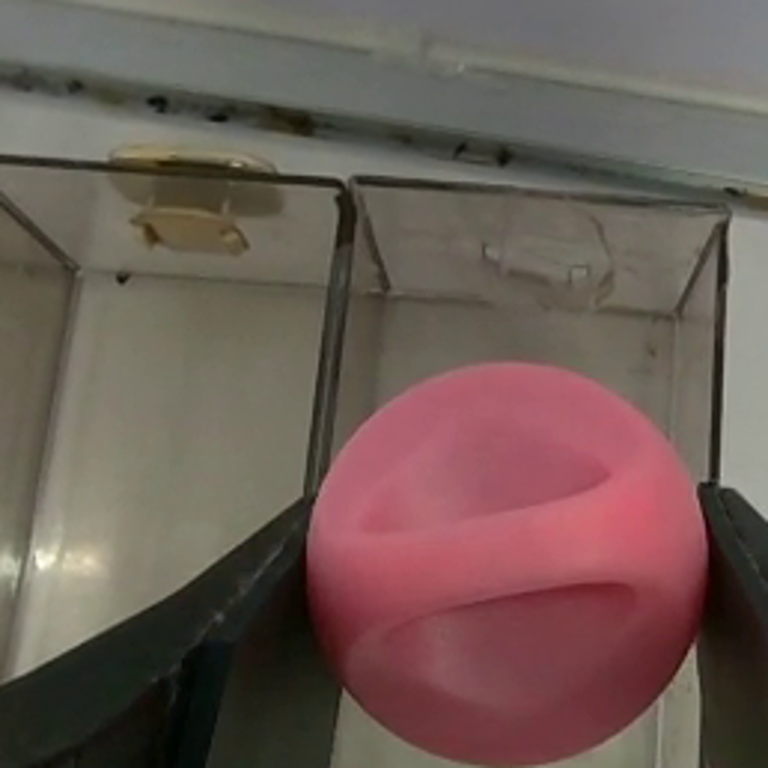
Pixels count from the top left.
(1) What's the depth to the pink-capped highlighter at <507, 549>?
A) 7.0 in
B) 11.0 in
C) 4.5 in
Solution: C)
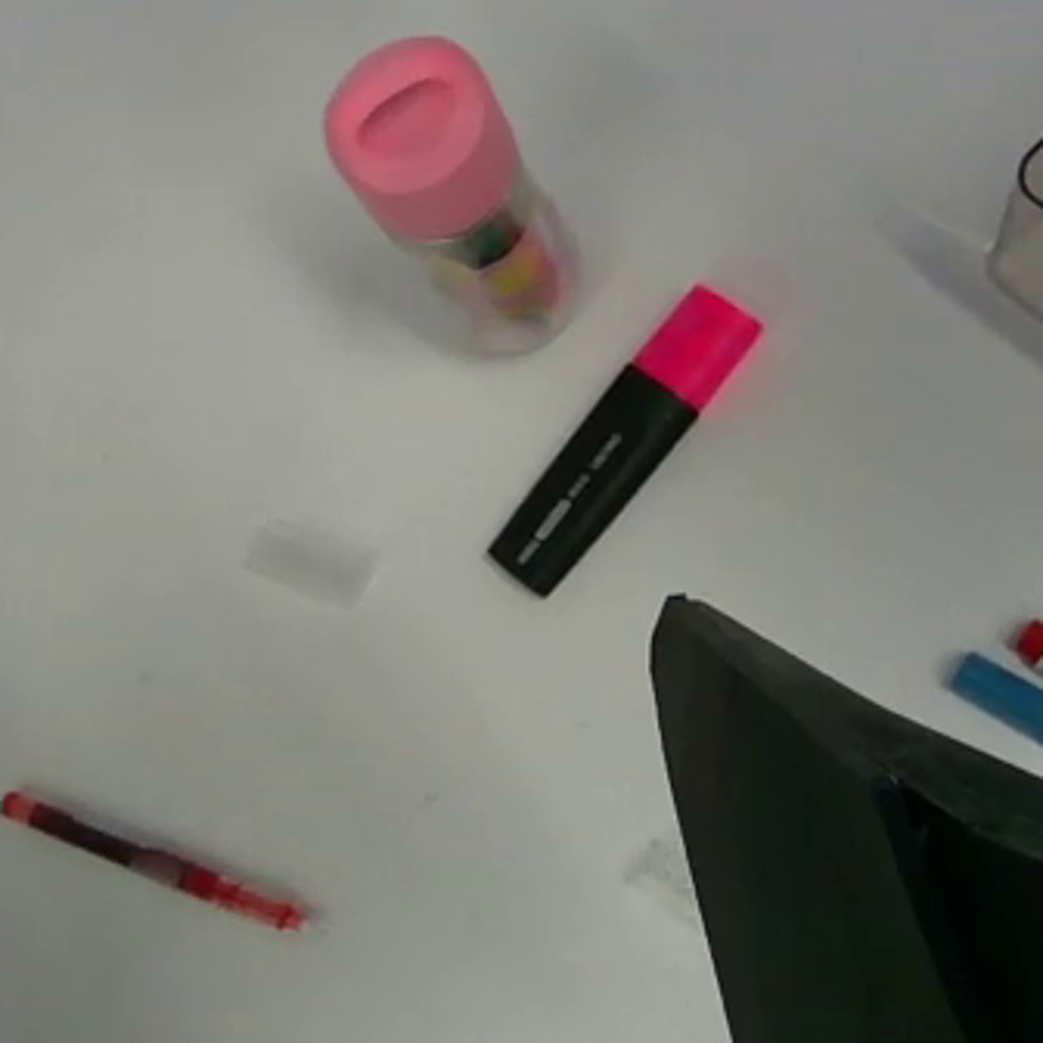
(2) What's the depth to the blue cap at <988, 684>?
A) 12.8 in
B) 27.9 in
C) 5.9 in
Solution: A)
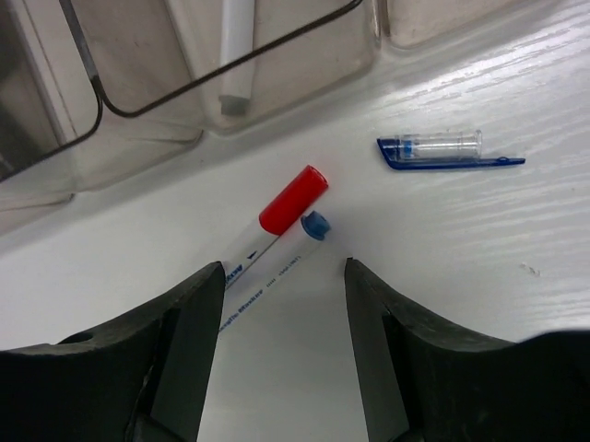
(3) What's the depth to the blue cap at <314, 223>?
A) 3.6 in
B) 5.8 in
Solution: B)
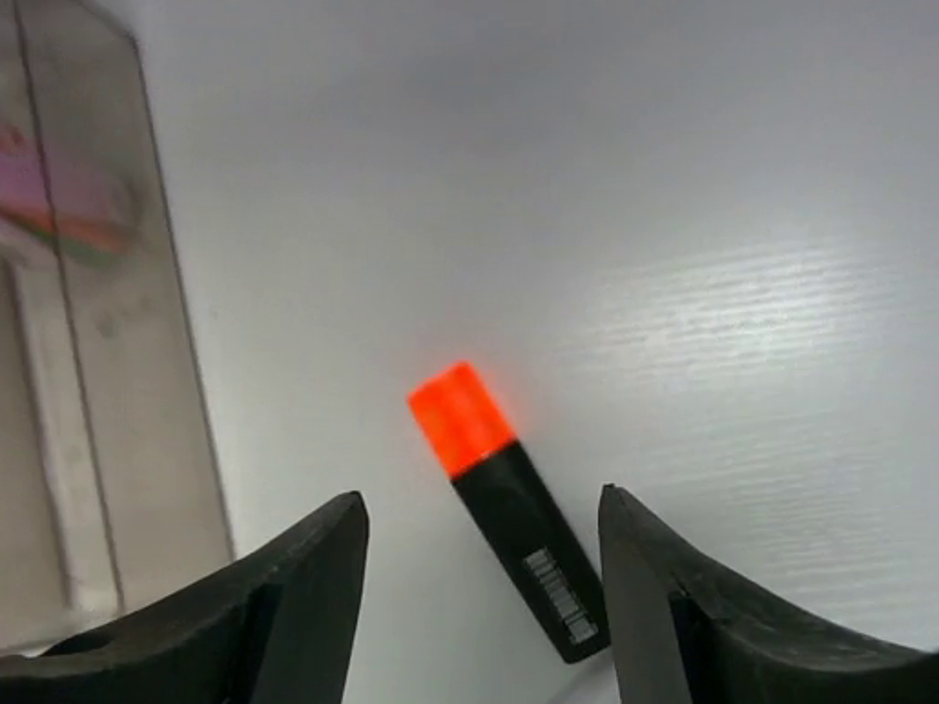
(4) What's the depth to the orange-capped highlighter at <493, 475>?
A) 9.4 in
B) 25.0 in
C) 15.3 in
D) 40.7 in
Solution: A)
